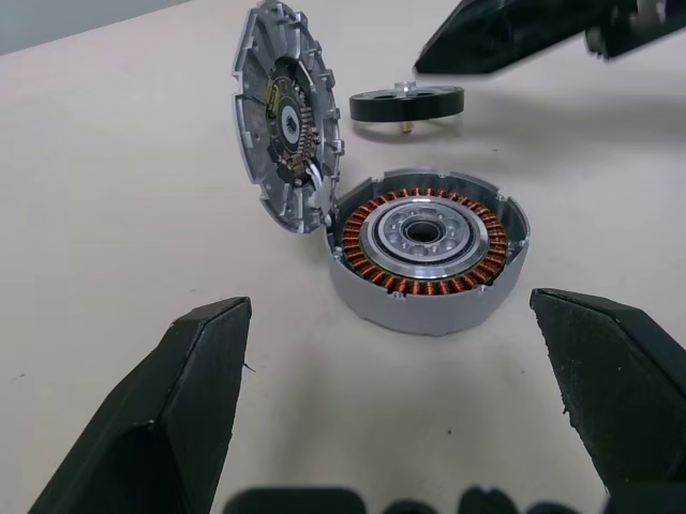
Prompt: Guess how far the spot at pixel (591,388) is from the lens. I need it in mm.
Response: 81 mm

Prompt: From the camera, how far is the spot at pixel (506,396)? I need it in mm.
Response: 146 mm

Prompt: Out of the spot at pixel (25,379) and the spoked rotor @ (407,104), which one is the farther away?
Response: The spoked rotor @ (407,104)

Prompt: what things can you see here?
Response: a round grey housing with coils inside, an upright cover with a circuit board, a black disc with a hub, and some black gripper parts.

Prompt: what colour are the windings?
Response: they're a coppery orange.

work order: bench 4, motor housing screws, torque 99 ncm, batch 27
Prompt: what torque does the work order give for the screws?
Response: 99 ncm

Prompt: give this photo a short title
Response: opened motor on a pale table

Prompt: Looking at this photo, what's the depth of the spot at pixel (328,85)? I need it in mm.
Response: 191 mm

